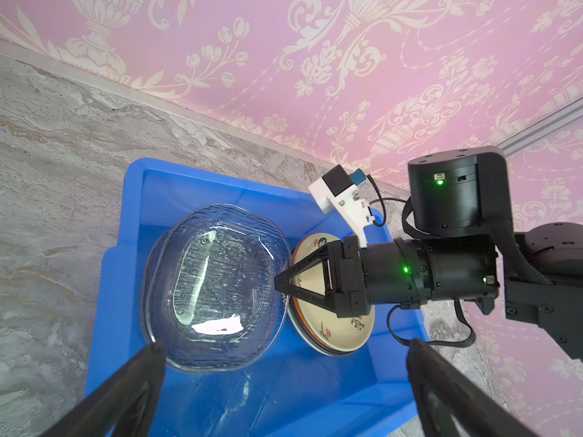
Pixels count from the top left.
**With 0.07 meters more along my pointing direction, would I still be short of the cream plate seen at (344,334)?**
Yes.

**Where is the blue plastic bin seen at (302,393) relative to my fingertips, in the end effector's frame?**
Right: 0.019 meters, then down: 0.229 meters, then forward: 0.112 meters.

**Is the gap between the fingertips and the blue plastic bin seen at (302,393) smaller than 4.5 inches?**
No.

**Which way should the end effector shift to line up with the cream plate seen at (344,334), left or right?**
right

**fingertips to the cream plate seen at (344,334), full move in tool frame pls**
Right: 0.078 meters, then down: 0.201 meters, then forward: 0.166 meters.

